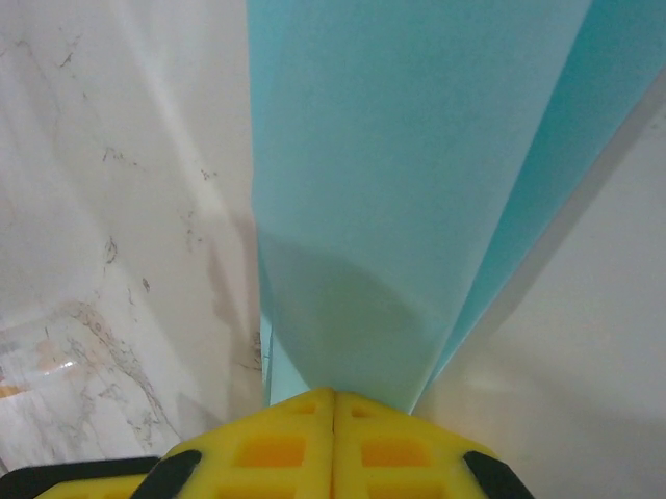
Range to the spot at x=423, y=350? I need it in millimeters. Tell me briefly. Roughly 75 millimetres from the viewpoint.
Range to the spot at x=486, y=198? I need it in millimeters. Tell me briefly. Roughly 62 millimetres from the viewpoint.
Range to the spot at x=30, y=183? I need it in millimeters. Tell me briefly. Roughly 199 millimetres from the viewpoint.
Range to the spot at x=442, y=285? I need it in millimeters. Tell me briefly. Roughly 70 millimetres from the viewpoint.
Range to the spot at x=30, y=270? I need it in millimeters. Tell me briefly. Roughly 228 millimetres from the viewpoint.
Range to the spot at x=134, y=263? I need it in millimeters. Tell me briefly. Roughly 145 millimetres from the viewpoint.
In three-dimensional space, how far apart are the spot at x=376, y=71 and the spot at x=442, y=285? I need it in millimeters. Tell me briefly. Just about 37 millimetres.
